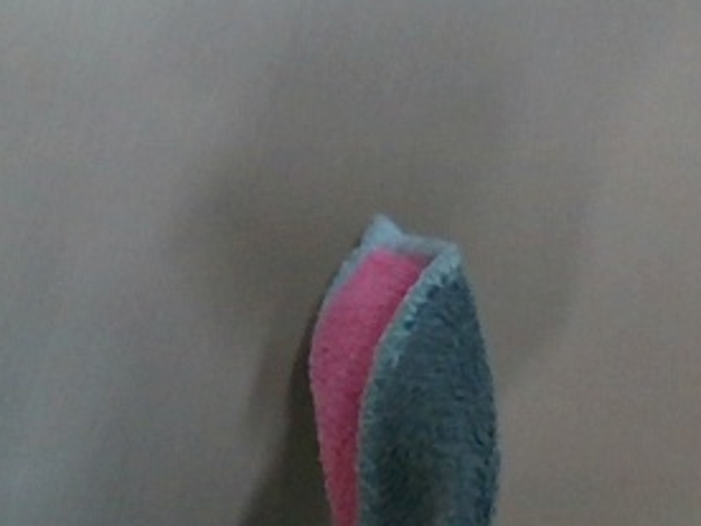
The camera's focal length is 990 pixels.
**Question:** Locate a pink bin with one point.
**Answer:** Not in the image.

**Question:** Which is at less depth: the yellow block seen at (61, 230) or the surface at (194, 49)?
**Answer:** Not in view.

**Question:** Find any cloth and give the pixel.
**Answer:** (400, 458)

